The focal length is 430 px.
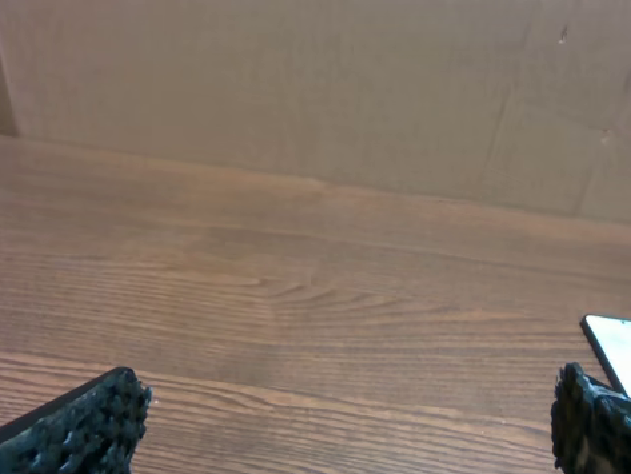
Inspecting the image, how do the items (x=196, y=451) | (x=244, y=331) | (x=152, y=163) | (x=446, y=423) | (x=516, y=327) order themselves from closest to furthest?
(x=196, y=451) → (x=446, y=423) → (x=244, y=331) → (x=516, y=327) → (x=152, y=163)

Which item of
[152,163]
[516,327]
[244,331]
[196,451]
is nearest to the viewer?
[196,451]

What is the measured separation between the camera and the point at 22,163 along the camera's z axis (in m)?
0.59

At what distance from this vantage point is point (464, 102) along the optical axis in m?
0.55

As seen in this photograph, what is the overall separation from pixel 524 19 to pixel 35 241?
0.59 metres

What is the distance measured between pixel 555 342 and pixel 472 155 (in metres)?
0.31

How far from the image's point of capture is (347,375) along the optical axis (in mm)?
316

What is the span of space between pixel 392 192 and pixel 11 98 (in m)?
0.56

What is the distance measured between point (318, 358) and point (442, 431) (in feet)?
0.34

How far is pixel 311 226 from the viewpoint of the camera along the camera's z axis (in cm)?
50.3

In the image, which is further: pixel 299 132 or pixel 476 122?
pixel 299 132

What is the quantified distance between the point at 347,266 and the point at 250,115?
28.7cm

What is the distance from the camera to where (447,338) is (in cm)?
35.5

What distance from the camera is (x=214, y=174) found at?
61.2 cm

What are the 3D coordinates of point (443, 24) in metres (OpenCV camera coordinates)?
(0.157, -0.259, 0.516)

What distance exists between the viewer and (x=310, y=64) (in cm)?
56.3

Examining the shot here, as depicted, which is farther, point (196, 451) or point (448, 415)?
point (448, 415)

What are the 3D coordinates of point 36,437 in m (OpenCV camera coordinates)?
(-0.042, 0.030, 0.069)

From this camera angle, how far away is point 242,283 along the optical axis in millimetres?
402

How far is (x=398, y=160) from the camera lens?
23.87 inches

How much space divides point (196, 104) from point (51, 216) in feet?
0.78

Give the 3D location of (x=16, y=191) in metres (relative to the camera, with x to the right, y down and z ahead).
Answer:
(-0.340, -0.052, 0.525)

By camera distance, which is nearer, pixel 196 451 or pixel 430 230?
pixel 196 451
